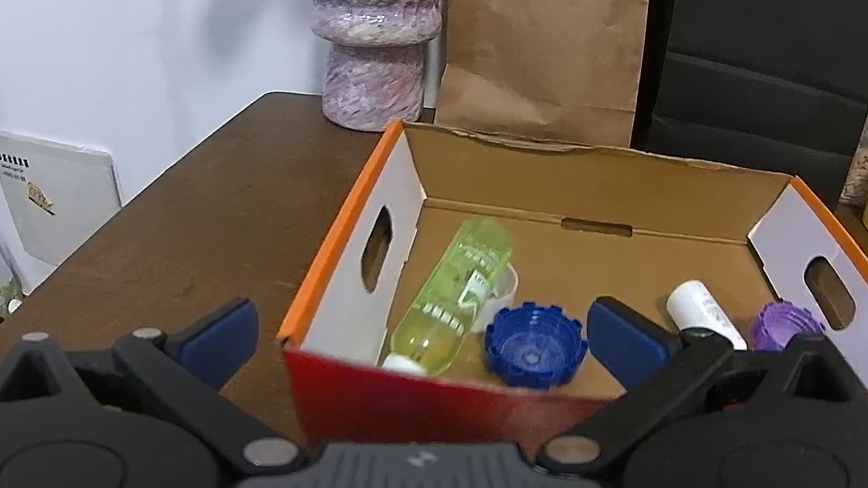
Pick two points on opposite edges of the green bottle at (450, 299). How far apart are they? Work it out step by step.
True size ≈ 3.0 cm
Edge pixels: (424, 285), (477, 314)
Size in the image = sqrt((477 - 424)^2 + (314 - 285)^2) = 60 px
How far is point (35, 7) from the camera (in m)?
0.665
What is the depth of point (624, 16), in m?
0.460
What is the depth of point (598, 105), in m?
0.491
